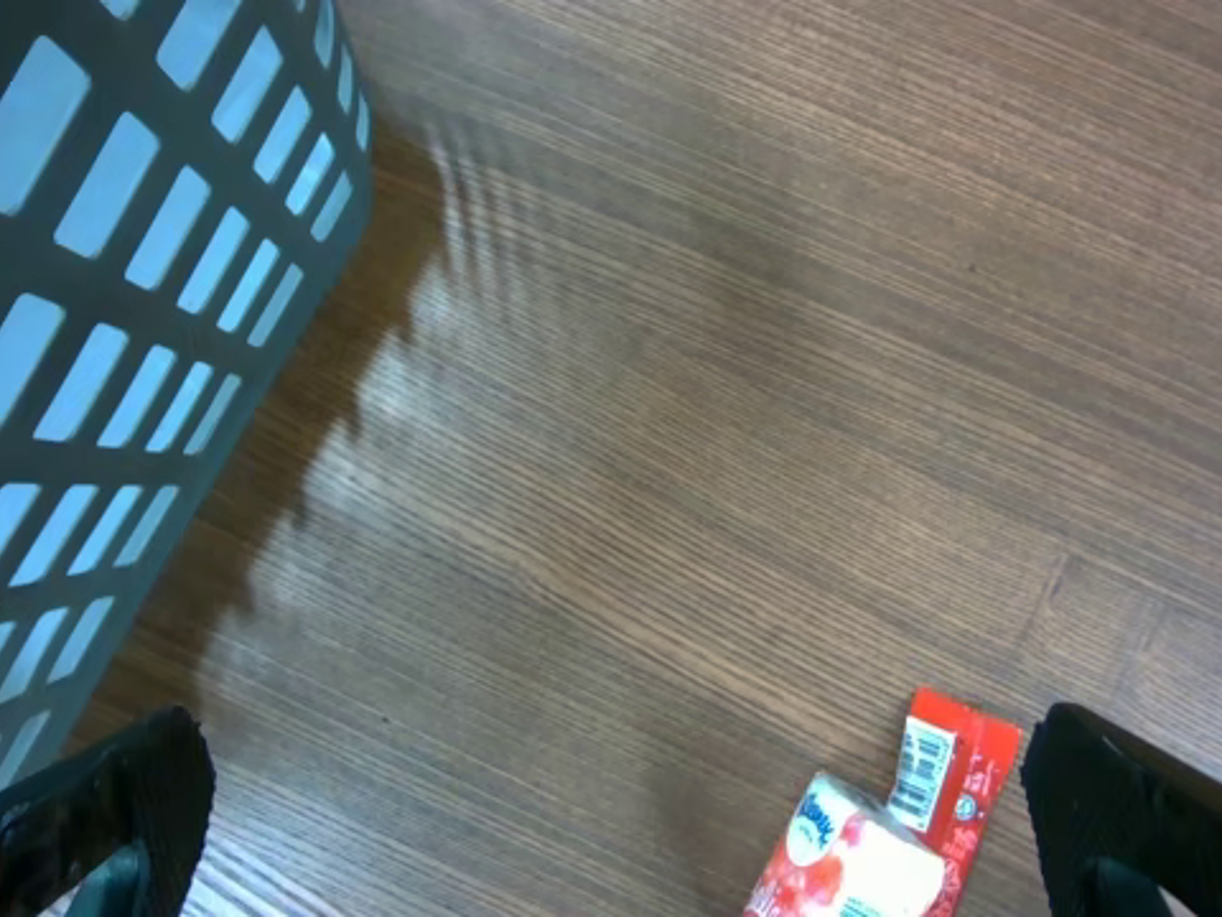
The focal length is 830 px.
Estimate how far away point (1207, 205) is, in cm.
29.4
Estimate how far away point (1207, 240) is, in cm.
29.3
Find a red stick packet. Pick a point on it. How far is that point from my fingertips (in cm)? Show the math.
Where the fingertips would meet: at (615, 753), depth: about 9.5 cm
Red stick packet: at (958, 755), depth: about 27.0 cm
Forward = object depth - fingertip depth = 27.0 - 9.5 = 17.5 cm
Right of the fingertips: about 11.1 cm
Down from the fingertips: about 6.3 cm
Total distance = sqrt(forward^2 + right^2 + down^2) = sqrt(17.5^2 + 11.1^2 + 6.3^2) = 21.7 cm
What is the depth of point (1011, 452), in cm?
28.6
